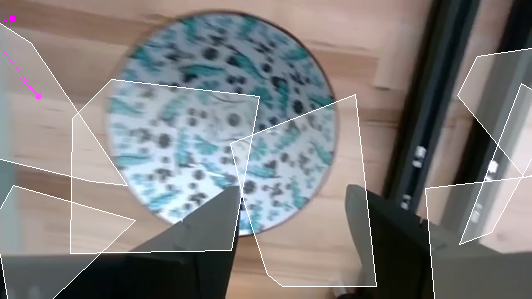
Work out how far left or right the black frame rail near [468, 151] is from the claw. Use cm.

14.2 to the right

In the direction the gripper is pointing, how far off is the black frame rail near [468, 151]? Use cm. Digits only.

9.6

